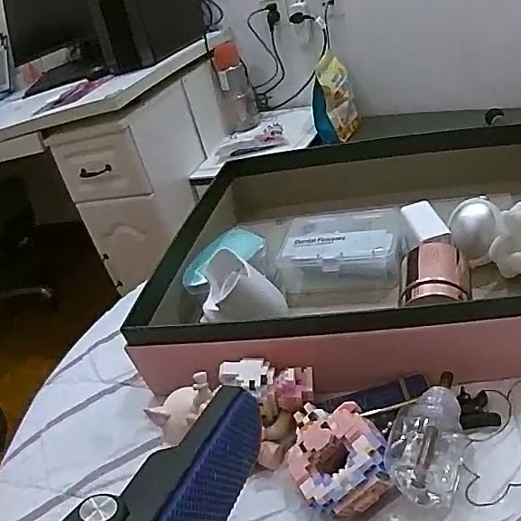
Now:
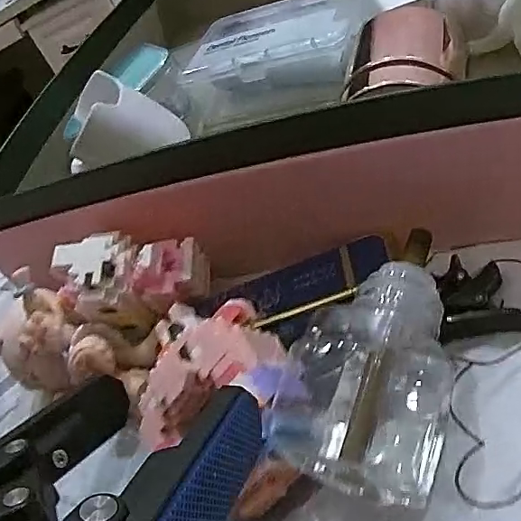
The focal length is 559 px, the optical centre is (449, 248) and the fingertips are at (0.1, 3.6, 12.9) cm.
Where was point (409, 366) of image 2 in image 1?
[443, 438]
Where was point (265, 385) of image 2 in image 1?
[375, 441]
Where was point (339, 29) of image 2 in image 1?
[388, 244]
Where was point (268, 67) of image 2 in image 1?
[341, 263]
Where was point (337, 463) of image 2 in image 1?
[409, 482]
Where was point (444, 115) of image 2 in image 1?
[462, 316]
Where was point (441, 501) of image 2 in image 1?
[458, 504]
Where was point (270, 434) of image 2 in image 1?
[376, 463]
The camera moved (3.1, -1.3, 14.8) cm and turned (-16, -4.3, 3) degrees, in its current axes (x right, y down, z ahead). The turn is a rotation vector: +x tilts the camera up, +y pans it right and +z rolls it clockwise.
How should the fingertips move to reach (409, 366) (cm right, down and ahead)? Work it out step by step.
Same point in image 1: (443, 438)
Lens distortion: too large to triangulate
Depth: about 13.0 cm
Right of the camera = (x - centre x) * depth / focal length = (409 - 449) * 13.0 / 559 = -0.9 cm
Down from the camera = (y - centre y) * depth / focal length = (366 - 248) * 13.0 / 559 = 2.7 cm
Offset = (right, down, depth) - fingertips = (-0.9, 2.7, 13.0) - (0.1, 3.6, 12.9) = (-1.0, -0.9, 0.1) cm
Between the fingers? yes
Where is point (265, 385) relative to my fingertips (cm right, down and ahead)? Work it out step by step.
Same point in image 1: (375, 441)
Lens distortion: large, but it mostly cancels out here
With the camera's turn undone = (375, 441) rotated by (16, 4.3, -3) degrees = (426, 279)
Disparity in x = 426 - 265 = 161 px
Pixels from centre = 426 - 449 = -23 px
Depth = (focal length * move right - pixels from centre * move ahead) / disparity = (559 * 3.1 - (-23) * 14.8) / 161 = (1732.9 - (-340.4)) / 161 = 2073.3 / 161 = 12.9 cm
Right of the camera: about -4.5 cm
Down from the camera: about 3.4 cm
Offset = (right, down, depth) - fingertips = (-4.5, 3.4, 12.9) - (0.1, 3.6, 12.9) = (-4.6, -0.2, 0.0) cm
Between the fingers? maybe
